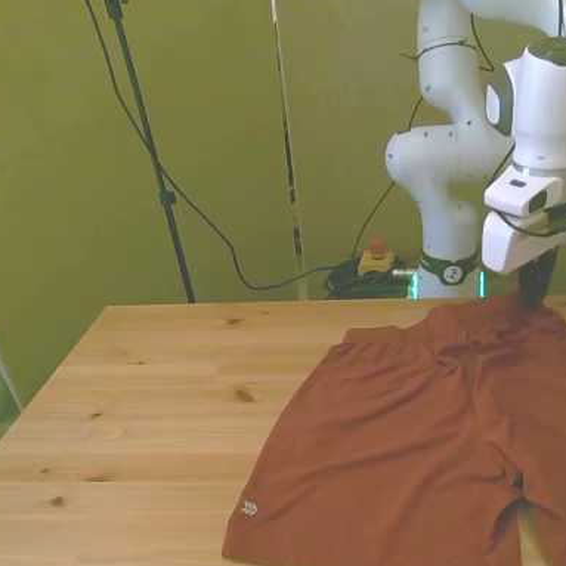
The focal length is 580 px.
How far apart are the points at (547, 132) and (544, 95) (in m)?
0.041
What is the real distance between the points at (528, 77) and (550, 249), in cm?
23.6
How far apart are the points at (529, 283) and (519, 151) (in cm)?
19.1
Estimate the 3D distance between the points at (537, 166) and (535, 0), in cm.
28.6
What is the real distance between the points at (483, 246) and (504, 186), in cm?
7.7
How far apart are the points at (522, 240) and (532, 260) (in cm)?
6.1
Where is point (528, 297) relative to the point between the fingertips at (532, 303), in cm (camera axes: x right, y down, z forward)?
-1.1, -0.8, -1.5
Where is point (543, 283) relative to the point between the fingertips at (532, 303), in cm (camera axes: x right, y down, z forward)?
0.7, -2.8, -2.8
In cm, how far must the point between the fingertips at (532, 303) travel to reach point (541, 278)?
4.6
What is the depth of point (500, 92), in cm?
71.4
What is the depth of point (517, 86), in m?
0.685
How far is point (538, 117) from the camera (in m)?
0.663
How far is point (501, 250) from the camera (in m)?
0.722
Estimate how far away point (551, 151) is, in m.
0.682
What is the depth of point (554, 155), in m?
0.684
